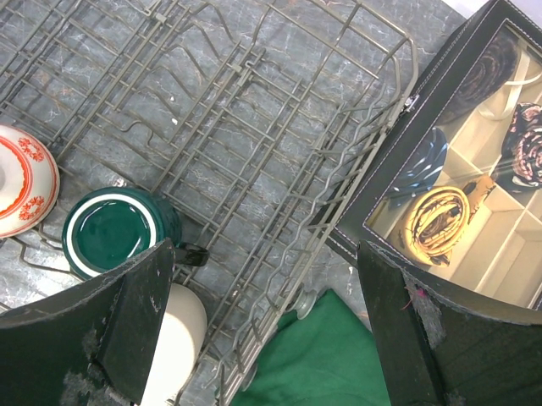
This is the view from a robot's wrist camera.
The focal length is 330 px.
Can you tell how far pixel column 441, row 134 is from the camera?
Around 13.5 in

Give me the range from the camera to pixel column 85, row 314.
Around 3.1 in

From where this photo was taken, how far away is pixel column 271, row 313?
Around 11.5 in

